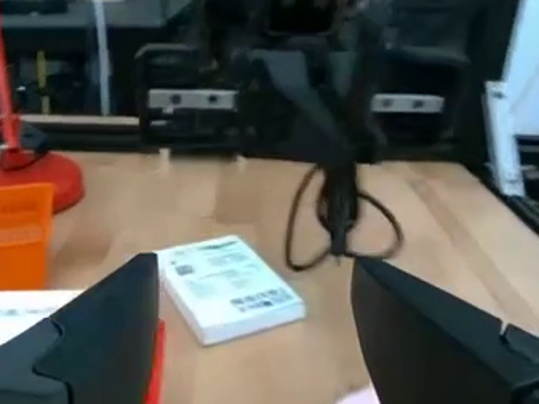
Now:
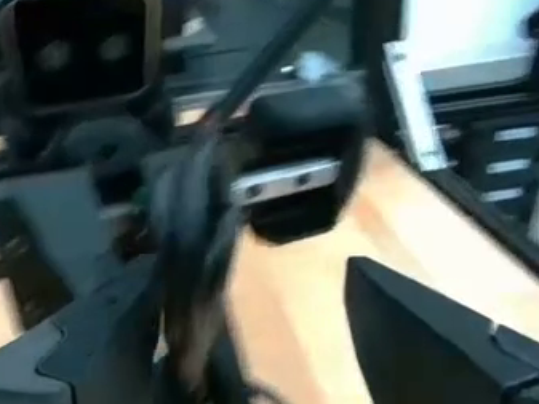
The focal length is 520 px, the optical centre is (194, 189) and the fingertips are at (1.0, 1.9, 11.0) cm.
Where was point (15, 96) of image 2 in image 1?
[261, 22]
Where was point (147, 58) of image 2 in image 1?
[337, 11]
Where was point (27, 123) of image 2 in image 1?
[263, 37]
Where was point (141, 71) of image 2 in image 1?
[332, 18]
